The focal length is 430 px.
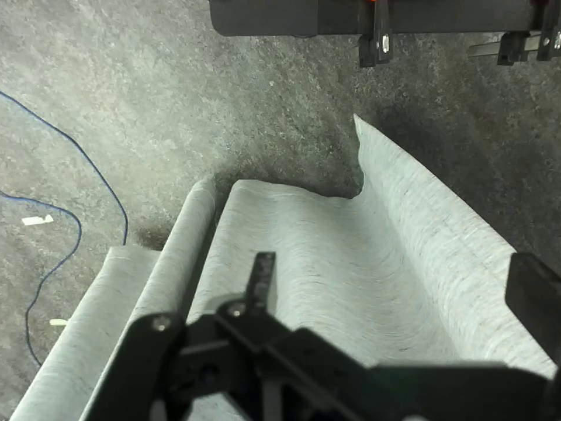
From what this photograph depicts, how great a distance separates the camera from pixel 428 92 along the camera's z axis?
1.322 metres

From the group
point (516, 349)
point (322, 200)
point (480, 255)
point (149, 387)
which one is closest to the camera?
point (149, 387)

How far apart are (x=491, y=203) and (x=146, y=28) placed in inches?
48.62

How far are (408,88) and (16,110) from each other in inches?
49.28

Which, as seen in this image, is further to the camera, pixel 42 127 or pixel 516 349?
pixel 42 127

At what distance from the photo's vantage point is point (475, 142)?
53.13 inches

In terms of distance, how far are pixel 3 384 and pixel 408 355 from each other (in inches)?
73.84

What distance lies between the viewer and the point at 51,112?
1.433 meters

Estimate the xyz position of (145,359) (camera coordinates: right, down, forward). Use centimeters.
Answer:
(-3.0, 3.3, 9.7)

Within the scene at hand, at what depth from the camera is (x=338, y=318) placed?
24.93 inches

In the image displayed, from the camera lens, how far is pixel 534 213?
4.581 feet

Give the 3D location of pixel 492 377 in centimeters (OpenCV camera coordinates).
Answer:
(4.6, 3.6, 9.0)

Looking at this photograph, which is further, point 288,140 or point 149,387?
point 288,140

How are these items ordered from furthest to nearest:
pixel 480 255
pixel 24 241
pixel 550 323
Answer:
pixel 24 241 > pixel 480 255 > pixel 550 323

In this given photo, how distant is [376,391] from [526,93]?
148.3 centimetres

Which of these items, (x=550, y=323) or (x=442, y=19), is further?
(x=442, y=19)

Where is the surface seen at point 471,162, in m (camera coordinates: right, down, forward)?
(0.625, -0.156, 1.369)

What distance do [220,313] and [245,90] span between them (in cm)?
132.7

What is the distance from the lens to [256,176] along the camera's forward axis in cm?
146.2

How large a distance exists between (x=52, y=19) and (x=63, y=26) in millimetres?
36

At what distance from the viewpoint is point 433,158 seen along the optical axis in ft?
4.521

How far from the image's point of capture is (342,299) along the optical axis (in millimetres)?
692

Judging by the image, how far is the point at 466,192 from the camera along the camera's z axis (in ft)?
4.589
